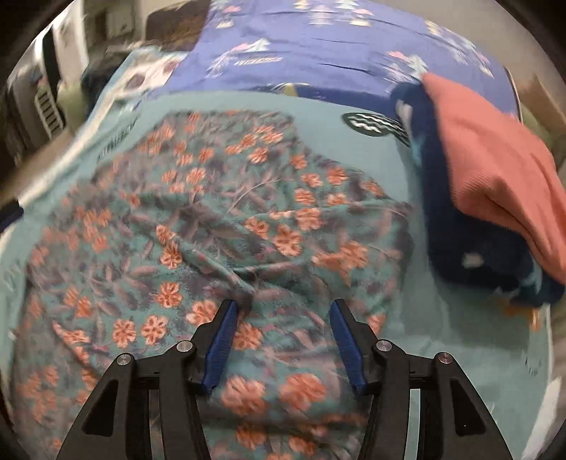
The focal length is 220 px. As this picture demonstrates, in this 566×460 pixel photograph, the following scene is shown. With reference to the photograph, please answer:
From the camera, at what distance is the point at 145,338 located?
9.6cm

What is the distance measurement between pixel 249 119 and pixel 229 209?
0.434 feet

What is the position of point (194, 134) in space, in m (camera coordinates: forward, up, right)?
(0.202, 0.125, -0.099)

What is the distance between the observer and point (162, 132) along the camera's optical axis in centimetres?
20.9

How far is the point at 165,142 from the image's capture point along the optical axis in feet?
0.653

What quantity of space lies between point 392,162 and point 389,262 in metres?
0.146

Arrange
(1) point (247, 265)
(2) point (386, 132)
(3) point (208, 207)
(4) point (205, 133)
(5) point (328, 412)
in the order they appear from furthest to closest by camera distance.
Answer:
1. (2) point (386, 132)
2. (4) point (205, 133)
3. (3) point (208, 207)
4. (1) point (247, 265)
5. (5) point (328, 412)

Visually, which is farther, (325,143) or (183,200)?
(325,143)

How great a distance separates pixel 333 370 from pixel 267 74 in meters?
0.658

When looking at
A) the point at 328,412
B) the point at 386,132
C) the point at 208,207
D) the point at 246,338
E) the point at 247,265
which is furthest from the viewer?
the point at 386,132

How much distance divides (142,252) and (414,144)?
27.8cm

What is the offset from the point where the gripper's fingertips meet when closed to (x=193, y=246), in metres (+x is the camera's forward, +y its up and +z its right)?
(0.001, 0.038, -0.059)

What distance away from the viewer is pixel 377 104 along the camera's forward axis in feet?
1.348

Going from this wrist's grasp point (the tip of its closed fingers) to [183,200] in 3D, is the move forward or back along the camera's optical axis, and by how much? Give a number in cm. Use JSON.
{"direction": "forward", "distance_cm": 2.2}

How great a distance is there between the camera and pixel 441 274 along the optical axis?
14.0 centimetres

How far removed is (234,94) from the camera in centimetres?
31.0

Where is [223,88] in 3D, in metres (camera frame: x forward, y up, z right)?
(0.461, 0.432, -0.166)

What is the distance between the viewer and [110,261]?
0.120 meters

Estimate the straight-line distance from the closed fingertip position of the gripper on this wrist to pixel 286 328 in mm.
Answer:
24

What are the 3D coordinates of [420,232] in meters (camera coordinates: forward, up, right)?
(0.159, 0.013, 0.115)

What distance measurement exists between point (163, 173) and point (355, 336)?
197 millimetres

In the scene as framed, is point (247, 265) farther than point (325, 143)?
No

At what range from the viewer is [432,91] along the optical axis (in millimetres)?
149

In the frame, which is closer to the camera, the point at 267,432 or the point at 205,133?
the point at 267,432

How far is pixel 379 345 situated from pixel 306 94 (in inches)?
20.97

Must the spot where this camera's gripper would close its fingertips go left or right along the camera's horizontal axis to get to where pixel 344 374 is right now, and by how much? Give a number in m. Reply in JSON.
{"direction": "right", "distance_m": 0.027}

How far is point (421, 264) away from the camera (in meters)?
0.144
